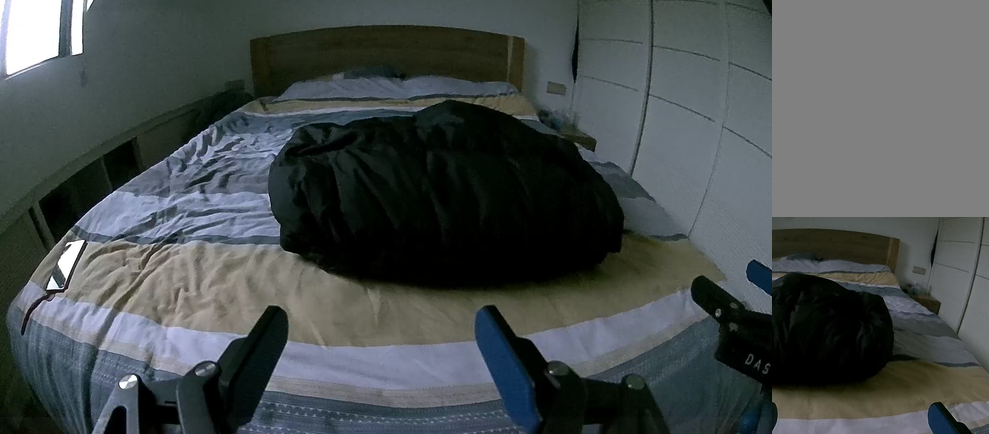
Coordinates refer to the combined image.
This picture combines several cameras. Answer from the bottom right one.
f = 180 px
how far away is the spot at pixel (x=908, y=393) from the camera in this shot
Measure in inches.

14.8 inches

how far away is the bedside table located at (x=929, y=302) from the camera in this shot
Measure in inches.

75.4 inches

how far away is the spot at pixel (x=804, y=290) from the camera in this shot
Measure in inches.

16.3 inches

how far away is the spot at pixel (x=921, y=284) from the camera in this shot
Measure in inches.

87.1 inches

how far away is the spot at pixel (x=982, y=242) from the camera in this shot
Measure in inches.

50.7 inches

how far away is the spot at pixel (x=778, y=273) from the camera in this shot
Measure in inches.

55.2 inches

